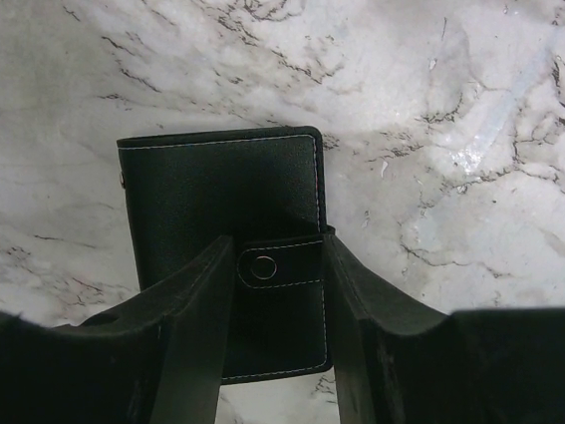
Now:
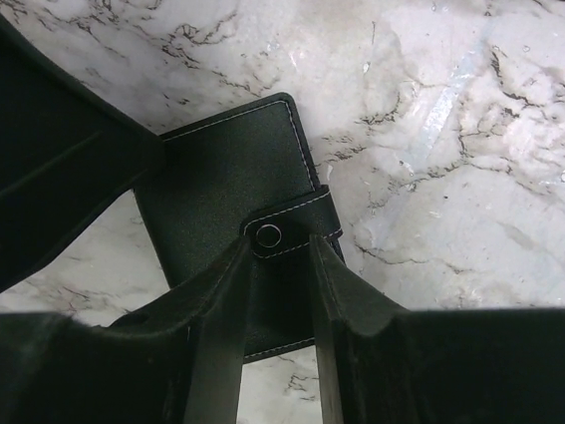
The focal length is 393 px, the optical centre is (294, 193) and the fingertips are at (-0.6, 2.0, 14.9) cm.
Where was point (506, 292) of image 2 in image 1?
[539, 298]
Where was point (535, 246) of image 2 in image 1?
out of view
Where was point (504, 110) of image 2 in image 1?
[558, 119]
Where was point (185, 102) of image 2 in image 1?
[238, 81]
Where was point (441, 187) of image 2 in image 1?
[491, 191]
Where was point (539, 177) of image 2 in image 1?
out of view
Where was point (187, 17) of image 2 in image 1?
out of view
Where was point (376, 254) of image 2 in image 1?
[420, 255]
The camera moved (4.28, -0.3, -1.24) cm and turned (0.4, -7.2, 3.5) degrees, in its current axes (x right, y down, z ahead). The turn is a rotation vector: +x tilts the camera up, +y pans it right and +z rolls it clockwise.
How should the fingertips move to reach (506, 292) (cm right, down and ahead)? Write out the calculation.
Same point in image 1: (539, 298)
Lens distortion: small
With the camera's turn undone = (539, 298) rotated by (-0.4, 7.2, -3.5) degrees = (621, 293)
Shift in x = 621 - 506 = 115 px
Pixels from centre = 621 - 294 = 327 px
Depth = (focal length · move right - pixels from centre · move ahead) / shift = (393 · 4.28 - 327 · (-1.24)) / 115 = (1682.04 - (-405.48)) / 115 = 2087.52 / 115 = 18.2 cm
Right of the camera = (x - centre x) · depth / focal length = (506 - 294) · 18.2 / 393 = 9.8 cm
Down from the camera = (y - centre y) · depth / focal length = (292 - 193) · 18.2 / 393 = 4.6 cm
From the fingertips = (right, down, depth) - fingertips = (9.8, 4.6, 18.2) - (-0.6, 2.0, 14.9) = (10.4, 2.6, 3.3) cm
Is that point where the fingertips would close? no
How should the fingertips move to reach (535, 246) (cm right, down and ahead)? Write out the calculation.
Same point in image 1: out of view, so can't triangulate
Depth ≈ 17.3 cm
Right of the camera ≈ 10.8 cm
Down from the camera ≈ 2.4 cm
From the fingertips = (right, down, depth) - fingertips = (10.8, 2.4, 17.3) - (-0.6, 2.0, 14.9) = (11.4, 0.4, 2.4) cm
Is that point where the fingertips would close? no
